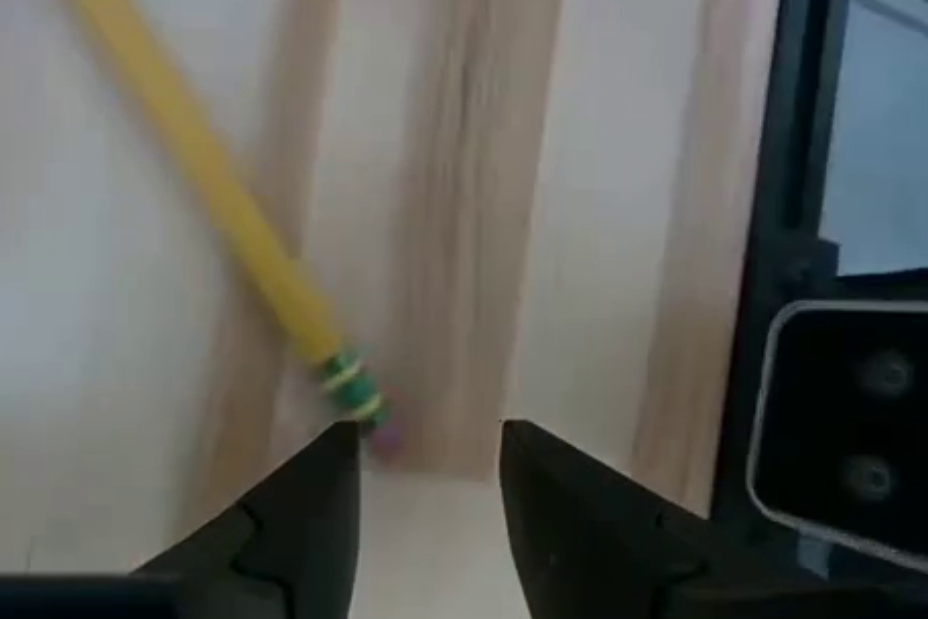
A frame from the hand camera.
> How far into the scene is the yellow pencil, counting from the camera, in metres?
0.11 meters
> How far should the hand move laterally to line up with the yellow pencil, in metres?
0.05 meters left
> From what the wrist cam shows, up or down to be dead-on the yellow pencil?
Up
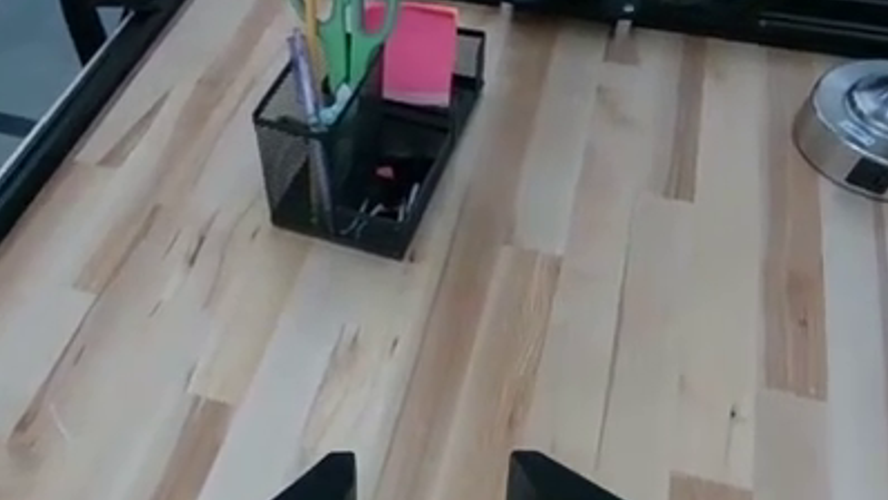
> How far into the scene is the scissors, counting from the camera, in metres?
0.48 meters
> How far should the hand move laterally to line up with the scissors, in metres?
0.03 meters left
> From what the wrist cam shows, up or down to be dead-on the scissors?
Up
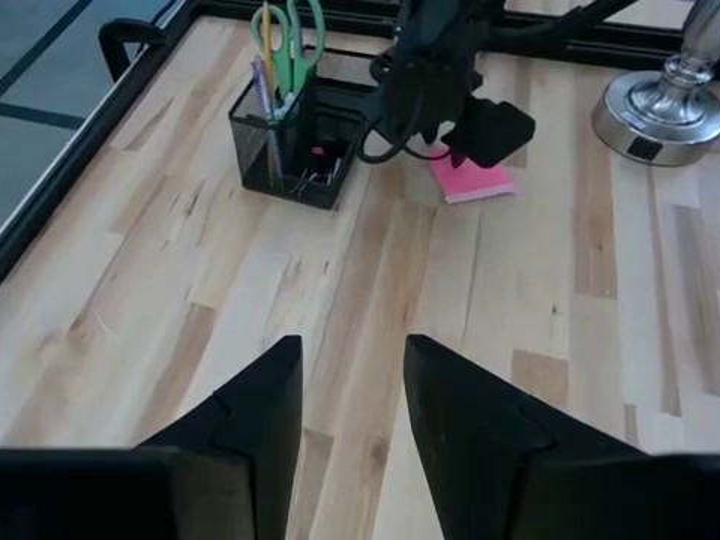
> How far into the scene is the scissors, counting from the camera, in metres?
0.49 meters
> How far should the hand move laterally to line up with the scissors, in metres?
0.03 meters left
> From what the wrist cam shows, up or down to be dead-on the scissors?
Up
